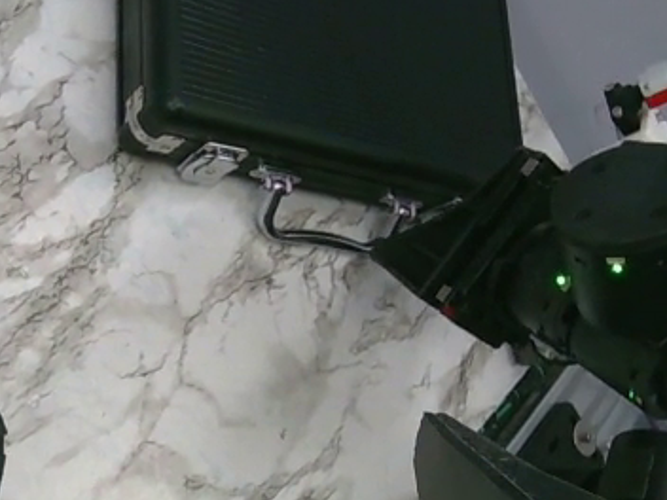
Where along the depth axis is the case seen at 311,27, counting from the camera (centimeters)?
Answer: 47.1 centimeters, roughly.
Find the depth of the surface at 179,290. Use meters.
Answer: Maybe 0.436 meters.
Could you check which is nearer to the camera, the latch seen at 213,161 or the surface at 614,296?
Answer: Should be the surface at 614,296.
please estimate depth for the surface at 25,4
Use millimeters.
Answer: About 424 millimeters.
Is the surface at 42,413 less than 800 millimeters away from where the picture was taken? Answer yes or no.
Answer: Yes.
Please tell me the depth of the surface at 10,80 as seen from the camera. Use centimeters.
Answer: Estimated at 40.5 centimeters.
